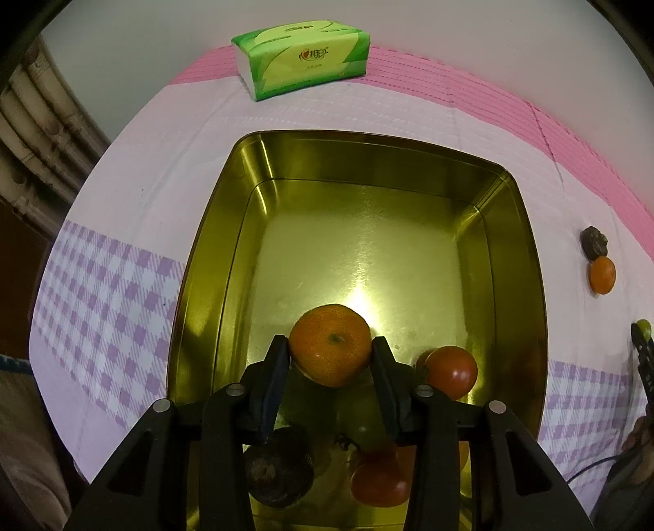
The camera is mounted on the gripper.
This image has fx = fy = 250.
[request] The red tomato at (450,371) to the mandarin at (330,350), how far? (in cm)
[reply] Approximately 6.1 centimetres.
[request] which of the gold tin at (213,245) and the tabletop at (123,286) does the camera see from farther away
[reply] The tabletop sits farther back.
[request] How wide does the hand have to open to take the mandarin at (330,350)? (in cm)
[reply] I'd put it at 3.8 centimetres.
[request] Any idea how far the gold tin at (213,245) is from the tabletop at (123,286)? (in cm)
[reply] approx 10.7 centimetres
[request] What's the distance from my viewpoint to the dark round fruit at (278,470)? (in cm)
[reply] 9.3 centimetres from the camera.
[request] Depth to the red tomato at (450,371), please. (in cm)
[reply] I'd say 10.8 centimetres.
